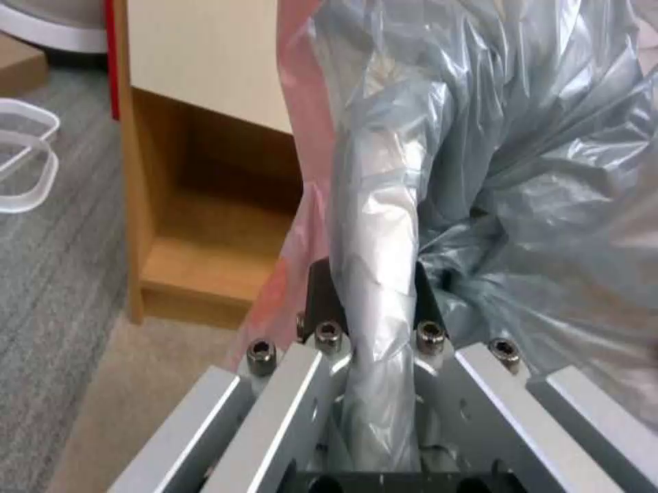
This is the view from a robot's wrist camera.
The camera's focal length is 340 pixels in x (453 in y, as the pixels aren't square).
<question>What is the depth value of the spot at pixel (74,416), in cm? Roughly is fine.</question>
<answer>Roughly 39 centimeters</answer>
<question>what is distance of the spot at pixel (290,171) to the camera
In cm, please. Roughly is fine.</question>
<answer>Roughly 73 centimeters</answer>
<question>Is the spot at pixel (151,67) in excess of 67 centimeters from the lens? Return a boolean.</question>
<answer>False</answer>
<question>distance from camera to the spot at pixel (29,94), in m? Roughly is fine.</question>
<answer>Roughly 0.75 meters</answer>
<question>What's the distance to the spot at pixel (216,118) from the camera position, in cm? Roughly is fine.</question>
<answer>Roughly 65 centimeters</answer>
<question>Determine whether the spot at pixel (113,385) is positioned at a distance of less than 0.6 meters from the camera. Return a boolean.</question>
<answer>True</answer>
